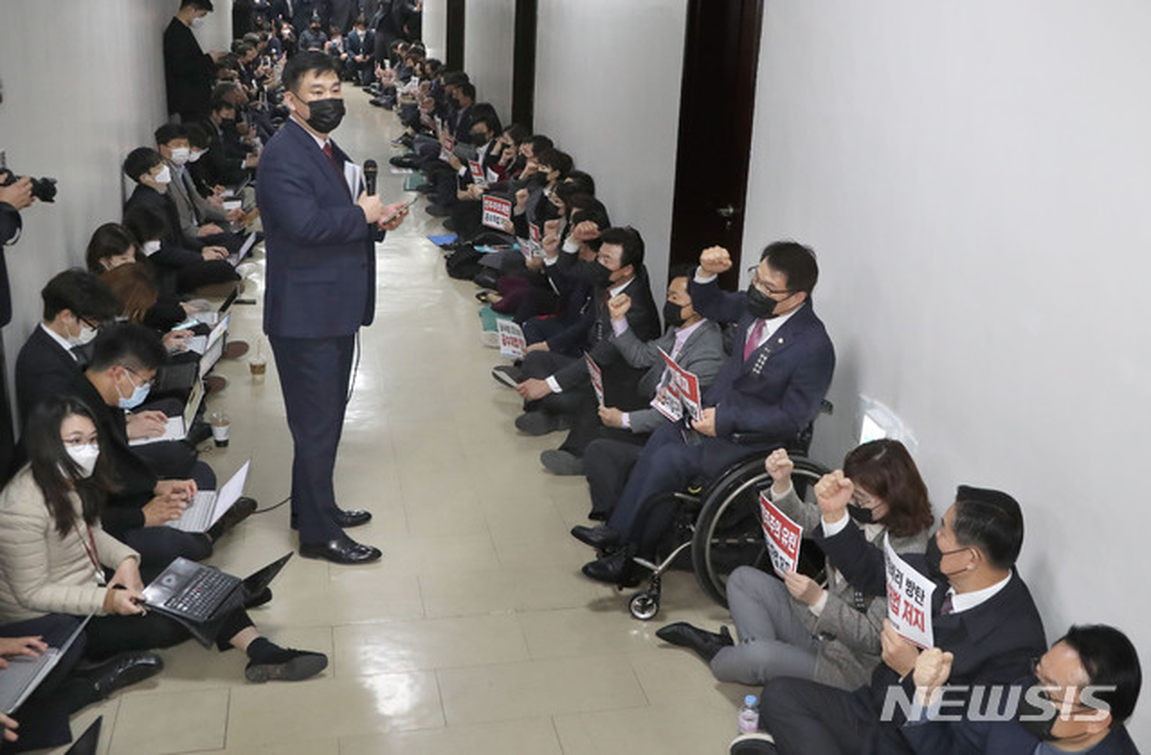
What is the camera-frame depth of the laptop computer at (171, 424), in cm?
478.9
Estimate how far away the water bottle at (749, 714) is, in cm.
341.0
